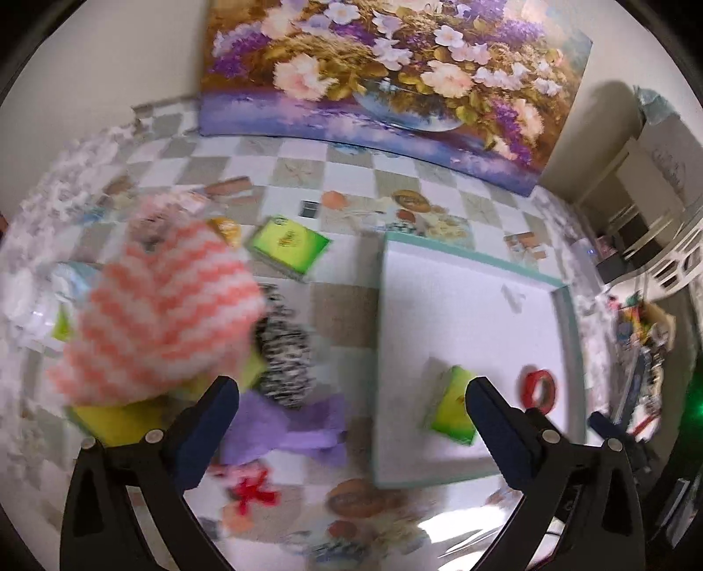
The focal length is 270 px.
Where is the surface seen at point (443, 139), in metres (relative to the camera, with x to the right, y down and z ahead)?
(0.146, -0.254, 0.349)

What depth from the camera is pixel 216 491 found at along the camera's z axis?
6.42 inches

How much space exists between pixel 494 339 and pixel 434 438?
13.0 centimetres

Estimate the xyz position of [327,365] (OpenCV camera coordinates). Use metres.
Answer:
(-0.020, 0.055, 0.229)

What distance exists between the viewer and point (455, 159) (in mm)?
373

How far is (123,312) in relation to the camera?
100 mm

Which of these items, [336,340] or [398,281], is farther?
[398,281]

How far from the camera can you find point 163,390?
9.8 cm

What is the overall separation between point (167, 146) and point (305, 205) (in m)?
0.276

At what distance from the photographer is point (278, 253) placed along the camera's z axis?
23.7 cm

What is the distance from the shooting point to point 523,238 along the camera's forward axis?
1.174 feet

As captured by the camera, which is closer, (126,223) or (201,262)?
(201,262)

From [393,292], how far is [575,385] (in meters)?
0.289

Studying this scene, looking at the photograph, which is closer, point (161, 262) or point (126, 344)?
point (126, 344)

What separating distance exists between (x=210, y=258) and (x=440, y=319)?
0.713ft

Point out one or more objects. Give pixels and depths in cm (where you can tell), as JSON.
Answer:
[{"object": "pink-and-white striped cloth", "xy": [163, 316], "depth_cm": 11.6}, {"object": "yellow sponge", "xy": [110, 422]}, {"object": "purple cloth", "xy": [299, 426], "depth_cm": 17.5}, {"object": "checked tablecloth", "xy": [338, 308], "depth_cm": 25.2}]

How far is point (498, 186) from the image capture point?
402mm

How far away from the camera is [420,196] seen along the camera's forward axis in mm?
338
